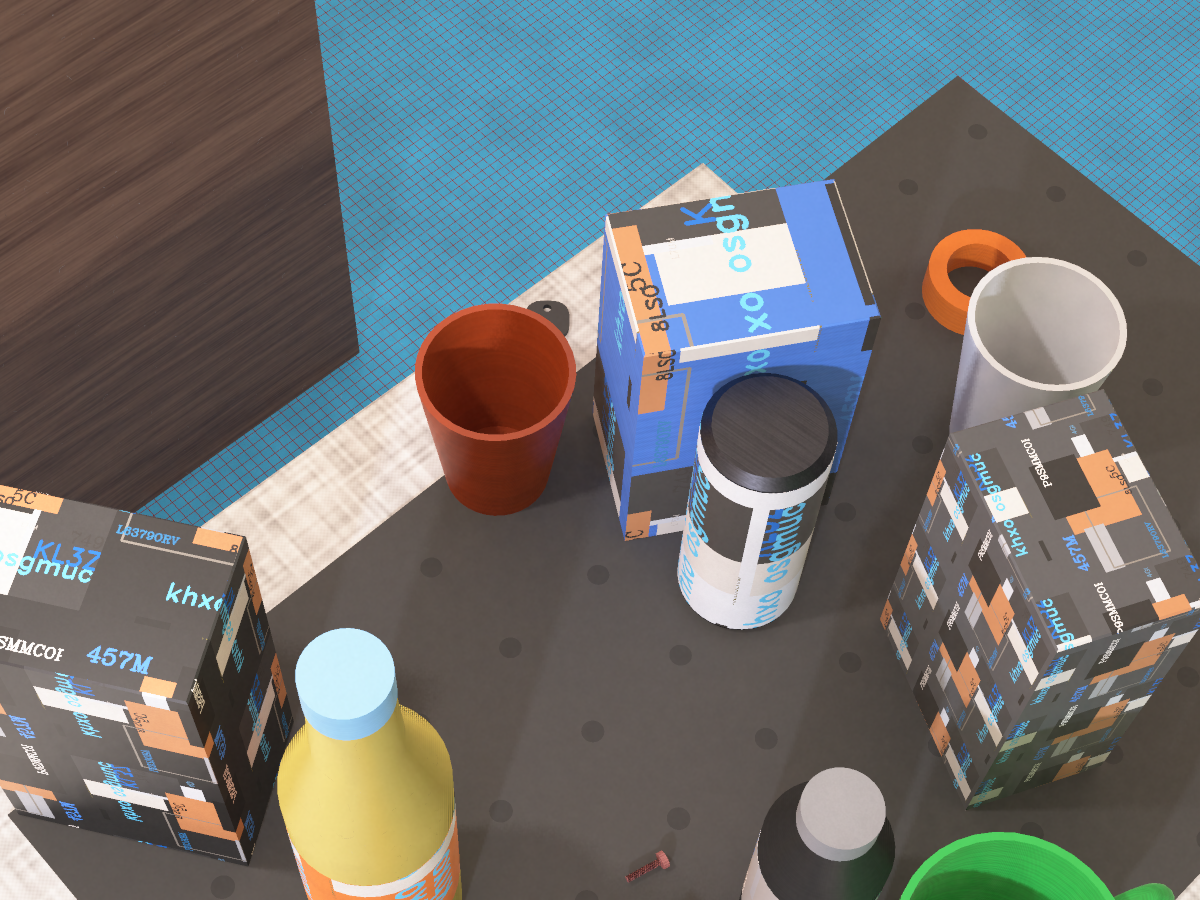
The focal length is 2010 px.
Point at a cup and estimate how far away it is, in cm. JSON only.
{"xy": [1035, 340], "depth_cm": 90.0}
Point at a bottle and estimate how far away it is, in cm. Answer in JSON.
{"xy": [823, 842], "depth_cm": 69.7}
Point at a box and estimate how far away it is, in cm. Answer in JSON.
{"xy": [1039, 597], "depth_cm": 70.5}
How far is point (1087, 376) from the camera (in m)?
0.877
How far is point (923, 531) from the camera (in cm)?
79.3
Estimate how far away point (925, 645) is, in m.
0.829
